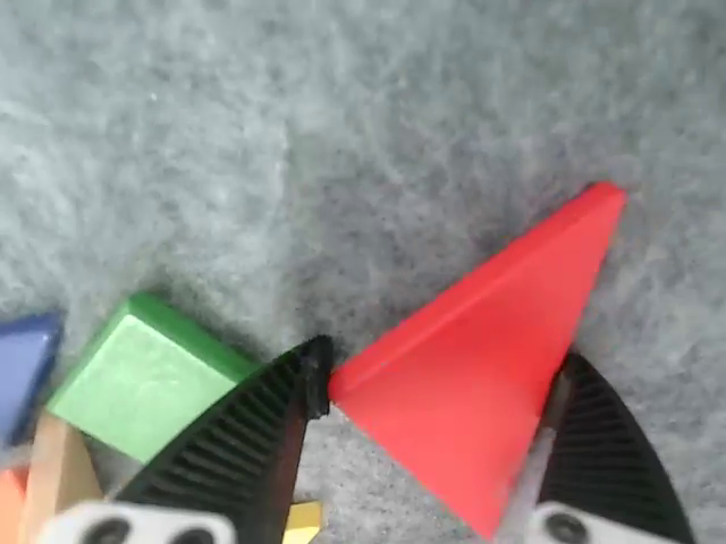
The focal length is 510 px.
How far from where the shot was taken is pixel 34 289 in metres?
0.111

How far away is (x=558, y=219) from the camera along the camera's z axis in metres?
0.098

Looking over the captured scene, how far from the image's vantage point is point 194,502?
0.078 m

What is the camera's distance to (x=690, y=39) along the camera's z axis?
0.087m

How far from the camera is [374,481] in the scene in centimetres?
13.3

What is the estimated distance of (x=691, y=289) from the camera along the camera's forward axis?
10.7cm

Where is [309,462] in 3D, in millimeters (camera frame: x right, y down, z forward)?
(-17, 49, 131)

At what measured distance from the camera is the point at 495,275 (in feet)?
0.321

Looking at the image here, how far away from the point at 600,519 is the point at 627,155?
0.207 ft

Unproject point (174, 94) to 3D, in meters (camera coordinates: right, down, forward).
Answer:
(-0.036, -0.032, 0.094)

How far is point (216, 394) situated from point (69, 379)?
32 mm

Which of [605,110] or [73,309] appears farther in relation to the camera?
[73,309]

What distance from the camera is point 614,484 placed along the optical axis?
0.082 m

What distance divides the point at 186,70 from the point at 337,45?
27 millimetres

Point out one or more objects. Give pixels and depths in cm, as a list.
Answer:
- red triangle (489, 340): 10.4 cm
- green square (141, 385): 11.1 cm

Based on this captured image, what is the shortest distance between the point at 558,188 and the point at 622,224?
1.5 cm
